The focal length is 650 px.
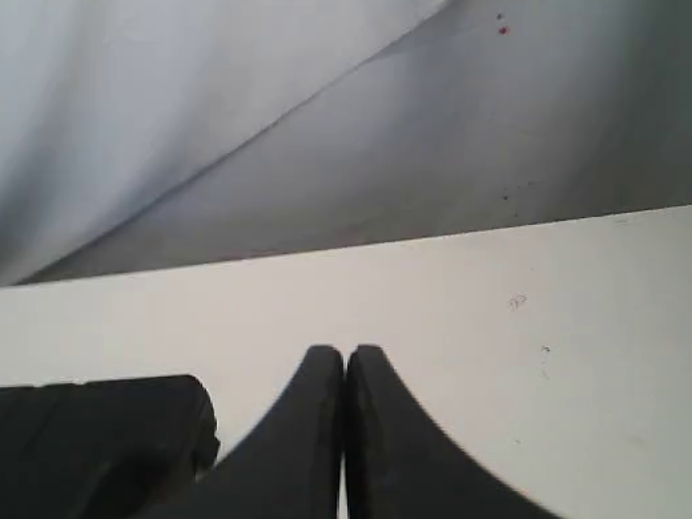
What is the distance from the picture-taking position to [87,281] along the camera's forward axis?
794 mm

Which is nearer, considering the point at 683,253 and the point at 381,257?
the point at 683,253

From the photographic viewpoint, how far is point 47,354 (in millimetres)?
680

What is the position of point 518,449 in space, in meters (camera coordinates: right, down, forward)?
(0.121, 0.133, 0.468)

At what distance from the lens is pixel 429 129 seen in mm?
907

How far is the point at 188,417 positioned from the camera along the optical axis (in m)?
0.48

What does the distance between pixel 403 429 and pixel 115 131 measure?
933 millimetres

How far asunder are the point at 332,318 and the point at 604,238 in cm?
27.9

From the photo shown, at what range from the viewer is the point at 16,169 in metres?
0.97

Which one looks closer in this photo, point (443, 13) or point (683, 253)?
point (683, 253)

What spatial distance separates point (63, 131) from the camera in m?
0.94

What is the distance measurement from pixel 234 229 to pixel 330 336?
460 millimetres

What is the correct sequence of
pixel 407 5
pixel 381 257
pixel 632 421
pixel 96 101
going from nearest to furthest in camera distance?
pixel 632 421
pixel 381 257
pixel 407 5
pixel 96 101

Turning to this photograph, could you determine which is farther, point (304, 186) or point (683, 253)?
point (304, 186)

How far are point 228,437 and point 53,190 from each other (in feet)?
2.09

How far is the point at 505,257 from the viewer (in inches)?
25.94

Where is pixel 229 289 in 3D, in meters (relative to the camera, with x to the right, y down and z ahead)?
(-0.127, 0.033, 0.715)

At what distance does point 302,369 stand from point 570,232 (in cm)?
61.7

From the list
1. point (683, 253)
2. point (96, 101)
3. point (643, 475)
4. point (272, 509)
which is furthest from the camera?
point (96, 101)

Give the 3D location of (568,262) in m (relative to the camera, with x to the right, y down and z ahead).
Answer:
(0.212, 0.003, 0.631)

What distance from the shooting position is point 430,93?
2.883 feet

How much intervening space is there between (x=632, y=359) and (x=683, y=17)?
1.680ft

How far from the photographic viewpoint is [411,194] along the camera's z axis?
0.97 meters
